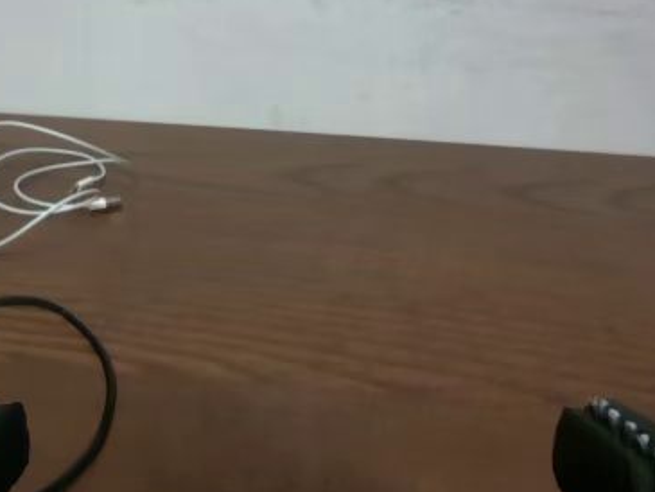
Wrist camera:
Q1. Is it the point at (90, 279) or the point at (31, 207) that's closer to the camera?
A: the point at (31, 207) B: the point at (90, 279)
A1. B

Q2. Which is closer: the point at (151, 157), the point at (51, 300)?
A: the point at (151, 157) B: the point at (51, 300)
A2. B

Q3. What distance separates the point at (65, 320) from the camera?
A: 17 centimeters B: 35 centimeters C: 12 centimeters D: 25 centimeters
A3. B

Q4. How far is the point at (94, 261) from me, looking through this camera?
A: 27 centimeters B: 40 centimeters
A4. B

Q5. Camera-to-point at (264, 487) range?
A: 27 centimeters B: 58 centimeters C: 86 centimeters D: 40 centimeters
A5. A

